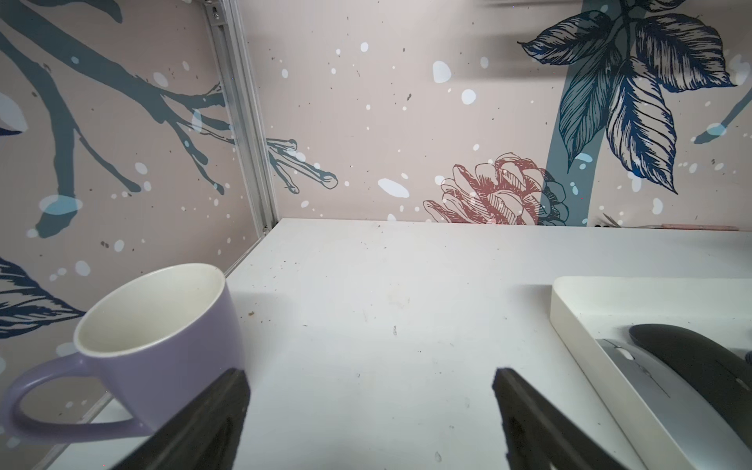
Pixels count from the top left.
Query: how far do I still have to push forward to be even with the silver mouse at x=677, y=398
Roughly is fine. Reply in plain English.
Result: 5 centimeters from the fingertips.
Query: lateral/vertical alignment correction for the silver mouse at x=677, y=398
Roughly is fine. Reply in plain English.
Result: 22 centimeters to the right and 9 centimeters down, then it's aligned.
